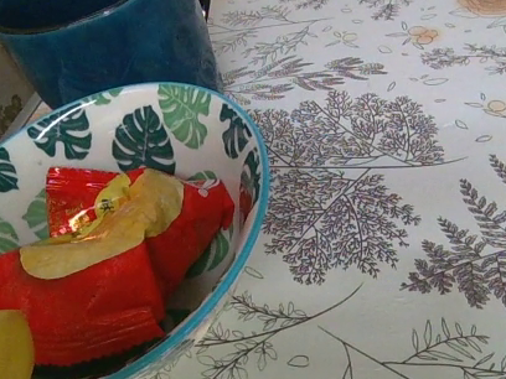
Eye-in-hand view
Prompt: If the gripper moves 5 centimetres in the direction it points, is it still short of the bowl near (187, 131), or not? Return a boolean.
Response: true

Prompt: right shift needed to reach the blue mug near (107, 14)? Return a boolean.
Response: false

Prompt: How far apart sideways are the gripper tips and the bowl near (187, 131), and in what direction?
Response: Estimate: 3.1 centimetres left.

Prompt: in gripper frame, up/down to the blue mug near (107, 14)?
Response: 4.1 centimetres up.

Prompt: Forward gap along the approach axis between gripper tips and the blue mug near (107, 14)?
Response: Close to 11.4 centimetres.

